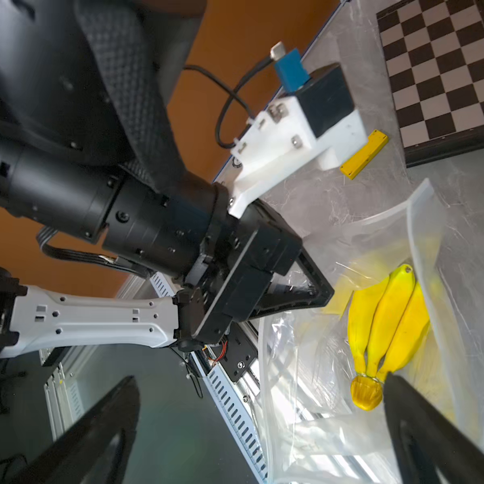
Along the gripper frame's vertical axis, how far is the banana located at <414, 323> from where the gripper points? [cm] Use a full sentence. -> For the arm to point straight at the banana located at <414, 323>, its up/down shift in the end effector's frame is 16.8 cm down.
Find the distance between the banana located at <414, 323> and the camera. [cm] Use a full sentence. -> Measured from the camera, the banana located at <414, 323> is 35.8 cm away.
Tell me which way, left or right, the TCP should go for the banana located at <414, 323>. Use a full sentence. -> The side of the gripper that the banana located at <414, 323> is on is the right.
